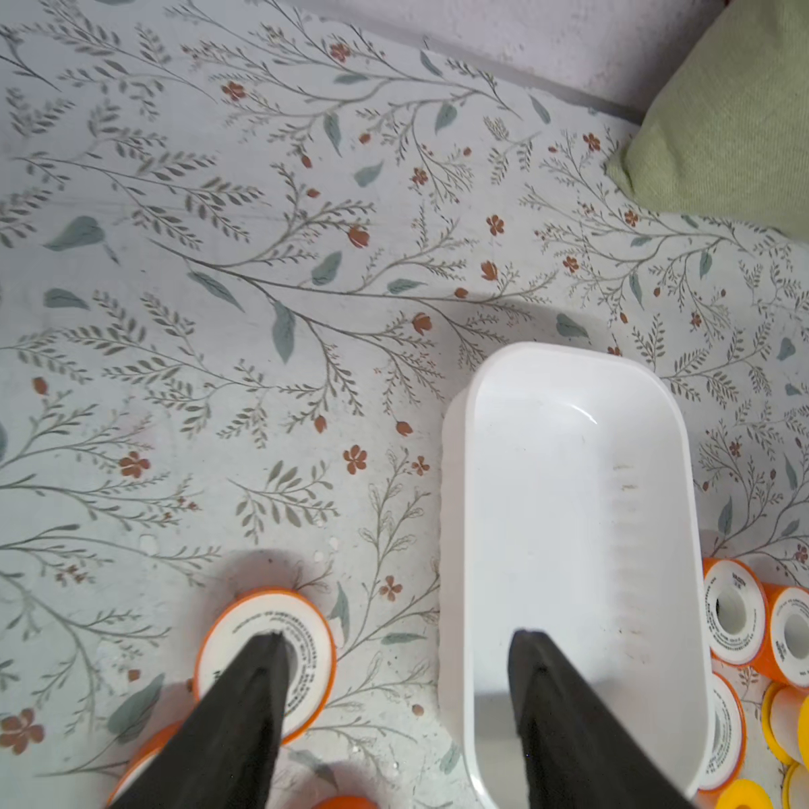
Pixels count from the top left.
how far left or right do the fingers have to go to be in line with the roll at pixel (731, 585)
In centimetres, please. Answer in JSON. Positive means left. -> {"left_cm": -24.1}
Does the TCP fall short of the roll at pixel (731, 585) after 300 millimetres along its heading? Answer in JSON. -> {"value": false}
